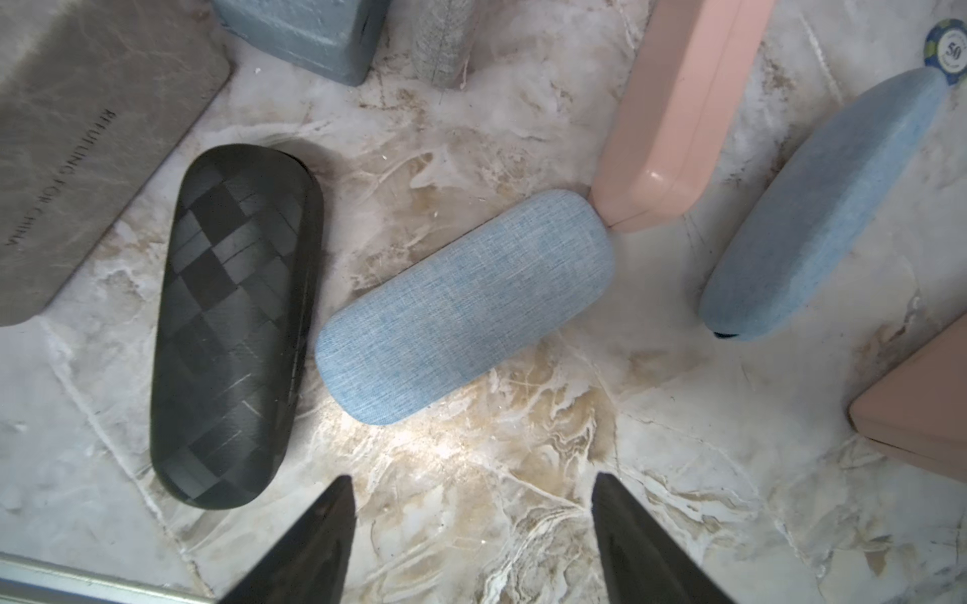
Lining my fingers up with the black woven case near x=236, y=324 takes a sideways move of 10.6 cm left.
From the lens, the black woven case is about 14.9 cm away.
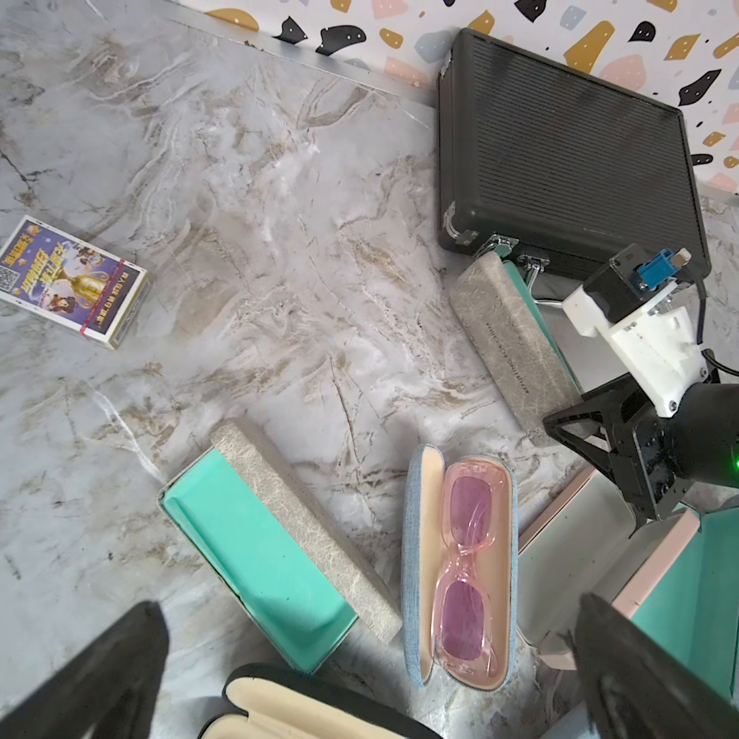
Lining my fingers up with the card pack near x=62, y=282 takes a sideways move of 21.7 cm left.
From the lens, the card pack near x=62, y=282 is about 29.5 cm away.
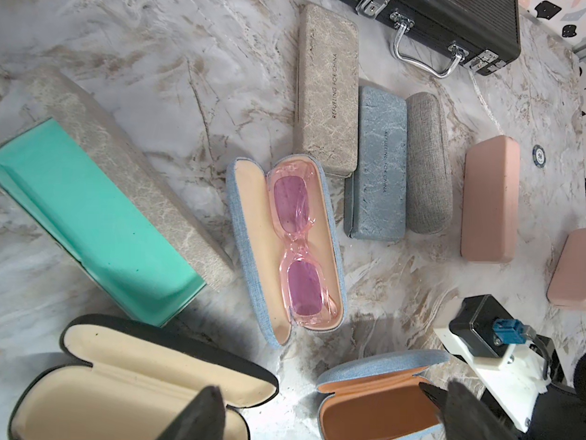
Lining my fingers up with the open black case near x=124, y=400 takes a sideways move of 16.3 cm left.
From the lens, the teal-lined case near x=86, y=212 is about 24.2 cm away.
